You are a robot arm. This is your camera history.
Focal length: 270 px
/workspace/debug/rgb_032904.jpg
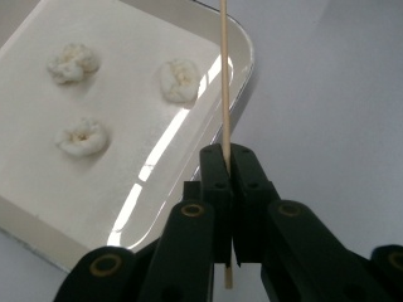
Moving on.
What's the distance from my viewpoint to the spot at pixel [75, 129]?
138 mm
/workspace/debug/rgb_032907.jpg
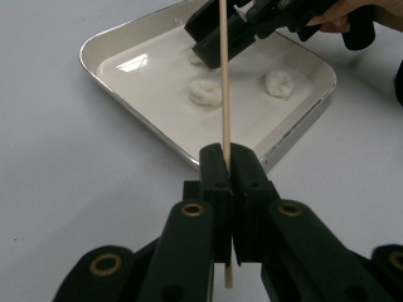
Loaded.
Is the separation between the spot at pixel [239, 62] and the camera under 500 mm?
Yes
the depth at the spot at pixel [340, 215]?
160 mm
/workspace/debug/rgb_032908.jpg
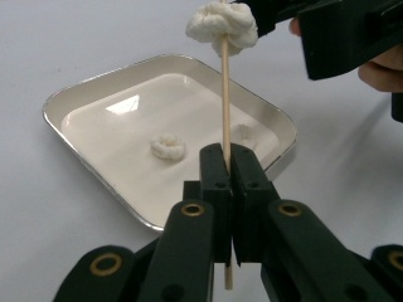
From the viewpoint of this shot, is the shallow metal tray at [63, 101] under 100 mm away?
No
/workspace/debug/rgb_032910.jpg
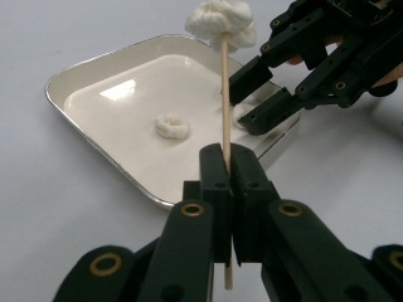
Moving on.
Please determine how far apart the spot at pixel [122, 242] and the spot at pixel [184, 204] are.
85 mm
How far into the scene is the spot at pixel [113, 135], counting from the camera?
188 mm
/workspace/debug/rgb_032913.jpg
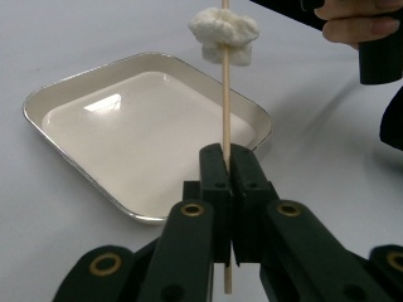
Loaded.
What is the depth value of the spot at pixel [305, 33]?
451 mm
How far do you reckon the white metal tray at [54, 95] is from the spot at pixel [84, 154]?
61 mm
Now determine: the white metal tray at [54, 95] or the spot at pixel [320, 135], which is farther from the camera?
The spot at pixel [320, 135]
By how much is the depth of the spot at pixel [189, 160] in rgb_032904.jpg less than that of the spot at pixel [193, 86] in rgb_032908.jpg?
118 mm
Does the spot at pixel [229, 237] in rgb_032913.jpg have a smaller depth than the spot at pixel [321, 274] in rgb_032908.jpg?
No
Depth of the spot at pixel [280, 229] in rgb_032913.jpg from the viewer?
64 mm
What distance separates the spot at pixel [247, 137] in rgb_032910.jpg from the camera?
209 mm
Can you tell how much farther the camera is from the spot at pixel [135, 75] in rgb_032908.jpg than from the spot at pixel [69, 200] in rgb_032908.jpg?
83 mm
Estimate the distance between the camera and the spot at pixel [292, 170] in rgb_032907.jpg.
175 mm
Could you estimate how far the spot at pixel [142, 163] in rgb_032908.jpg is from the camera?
188 mm
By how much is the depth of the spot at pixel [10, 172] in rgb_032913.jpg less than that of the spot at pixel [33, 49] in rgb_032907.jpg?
37 mm
